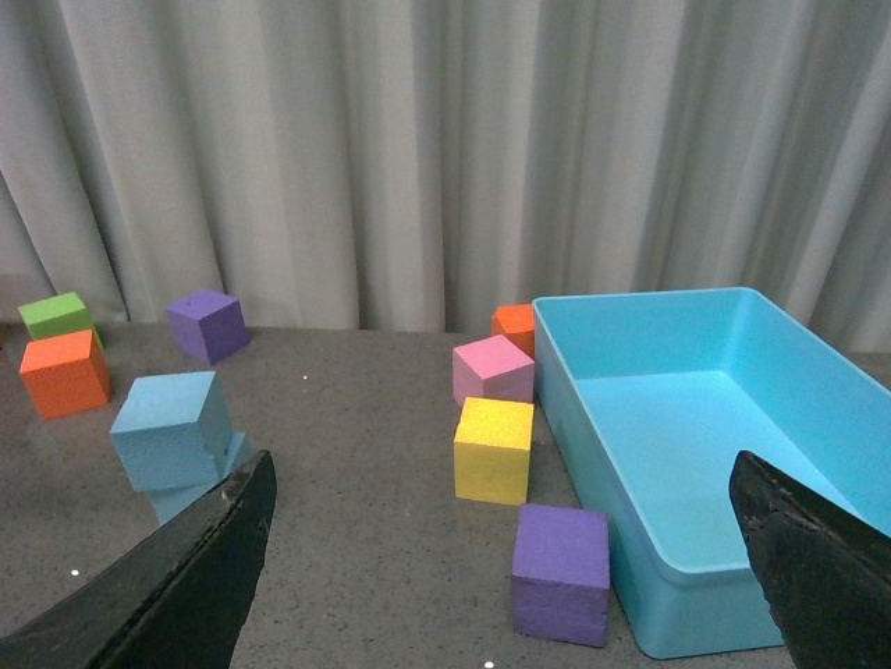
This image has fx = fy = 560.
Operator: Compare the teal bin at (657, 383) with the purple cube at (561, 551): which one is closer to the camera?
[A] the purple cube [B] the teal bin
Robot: [A] the purple cube
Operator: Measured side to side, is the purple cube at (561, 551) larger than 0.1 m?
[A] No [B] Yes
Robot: [A] No
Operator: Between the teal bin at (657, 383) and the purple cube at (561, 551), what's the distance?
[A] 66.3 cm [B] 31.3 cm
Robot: [B] 31.3 cm
